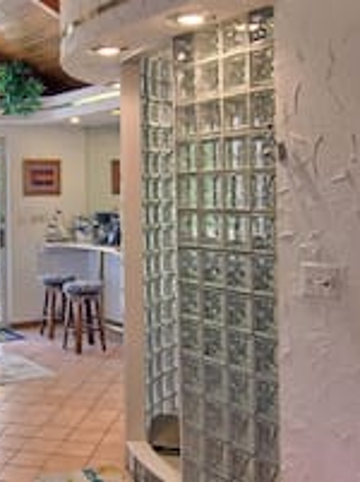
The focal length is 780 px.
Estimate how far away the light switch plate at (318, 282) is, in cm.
240.4
